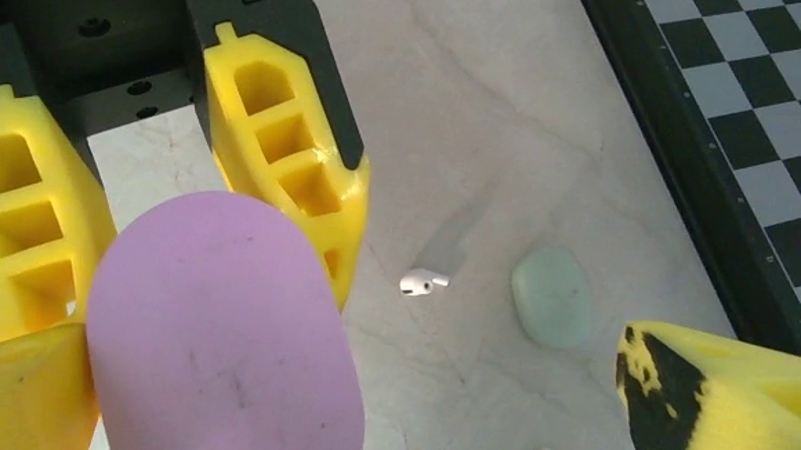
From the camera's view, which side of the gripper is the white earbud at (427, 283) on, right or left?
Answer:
right
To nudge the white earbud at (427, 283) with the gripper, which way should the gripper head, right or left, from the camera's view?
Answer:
right
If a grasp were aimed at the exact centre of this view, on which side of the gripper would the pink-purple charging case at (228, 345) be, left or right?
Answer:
left
